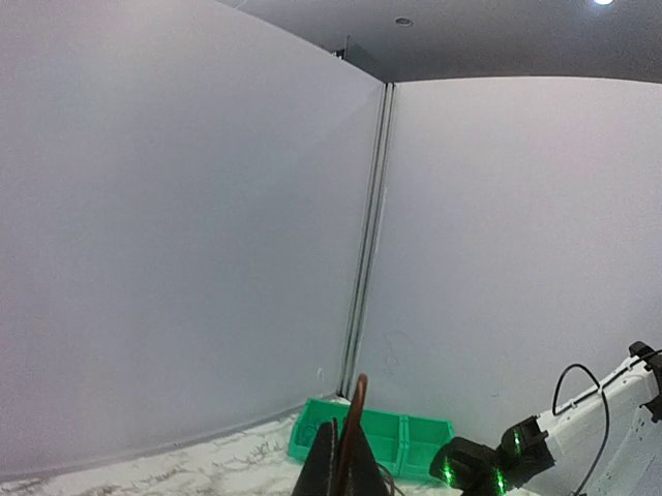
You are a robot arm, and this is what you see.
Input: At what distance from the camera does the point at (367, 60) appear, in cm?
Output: 255.9
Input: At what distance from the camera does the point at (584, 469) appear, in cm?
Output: 55.0
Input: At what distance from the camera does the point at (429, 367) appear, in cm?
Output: 85.9
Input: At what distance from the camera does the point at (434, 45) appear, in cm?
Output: 212.1
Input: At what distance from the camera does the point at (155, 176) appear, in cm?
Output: 54.9
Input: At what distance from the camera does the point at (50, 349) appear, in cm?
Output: 44.8
